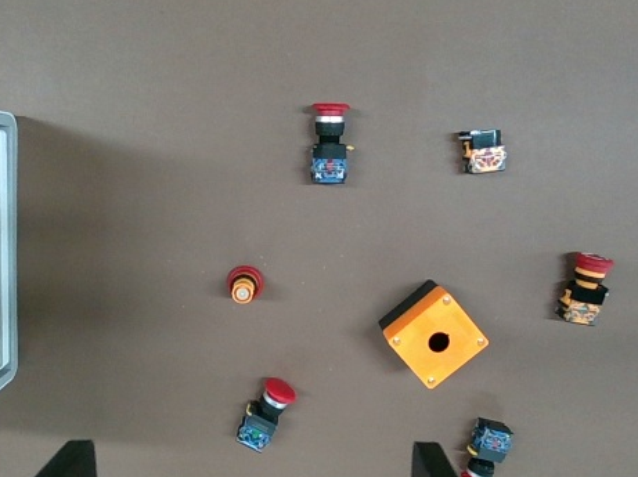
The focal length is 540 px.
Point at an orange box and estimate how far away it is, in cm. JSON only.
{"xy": [428, 329], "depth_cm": 53.5}
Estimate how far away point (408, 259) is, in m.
0.583
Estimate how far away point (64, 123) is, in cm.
54.1
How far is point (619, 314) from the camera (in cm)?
60.4
